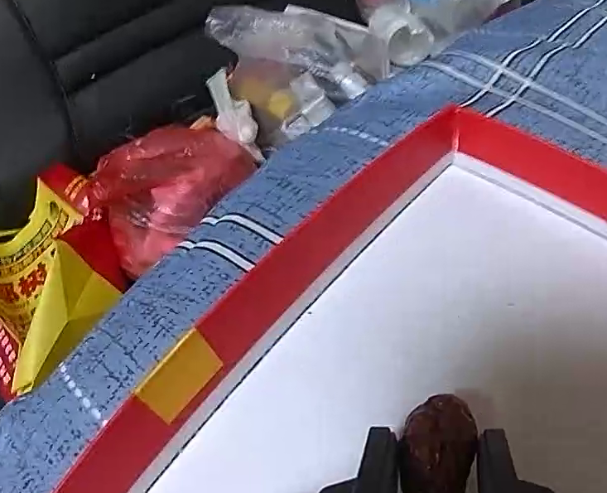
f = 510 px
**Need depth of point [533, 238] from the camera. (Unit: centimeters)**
16.6 cm.

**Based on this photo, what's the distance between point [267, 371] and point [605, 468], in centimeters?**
10.3 cm.

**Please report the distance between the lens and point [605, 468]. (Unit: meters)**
0.111 m.

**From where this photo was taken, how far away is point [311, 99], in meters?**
0.677 m.

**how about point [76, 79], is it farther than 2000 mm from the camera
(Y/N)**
N.

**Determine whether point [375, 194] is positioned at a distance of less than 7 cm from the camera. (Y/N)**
N.

